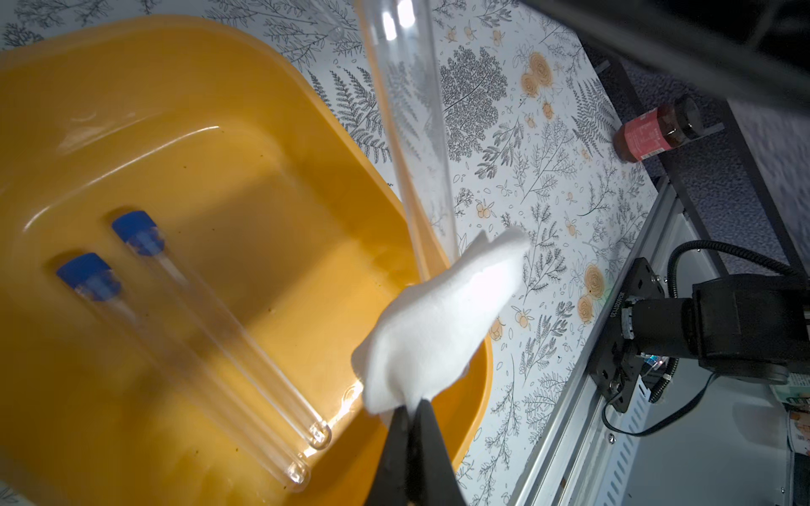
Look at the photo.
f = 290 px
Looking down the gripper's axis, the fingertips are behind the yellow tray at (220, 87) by 114 millimetres.
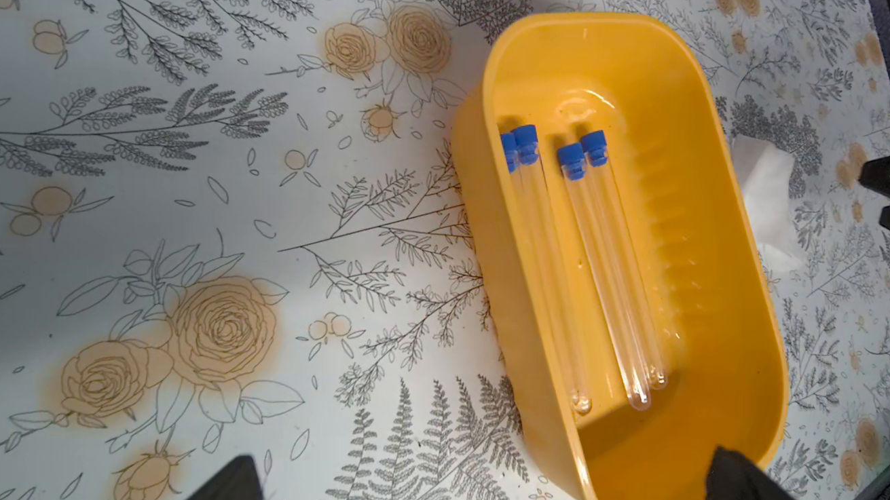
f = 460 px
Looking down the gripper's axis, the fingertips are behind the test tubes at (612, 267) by 183 millimetres.
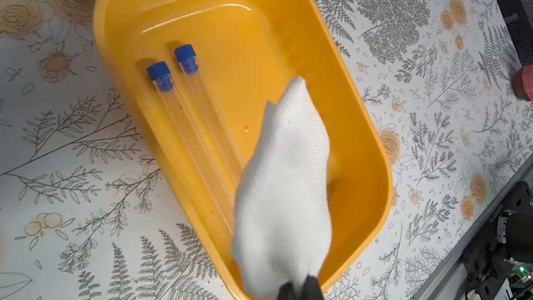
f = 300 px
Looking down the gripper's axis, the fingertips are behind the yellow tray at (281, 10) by 228 millimetres.
